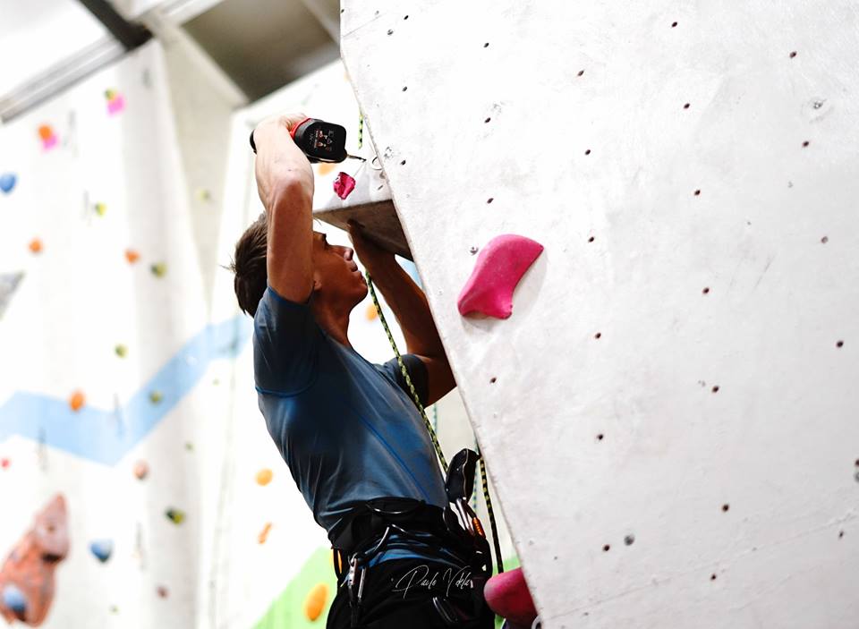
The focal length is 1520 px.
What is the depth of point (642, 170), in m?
2.832
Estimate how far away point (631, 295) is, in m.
2.779
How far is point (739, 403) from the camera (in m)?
2.688
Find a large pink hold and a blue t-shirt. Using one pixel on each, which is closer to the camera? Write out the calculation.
Large pink hold: at (497, 276), depth: about 281.9 cm
Blue t-shirt: at (339, 416), depth: about 325.6 cm
Comparison: 281.9 < 325.6
Closer to the camera: large pink hold
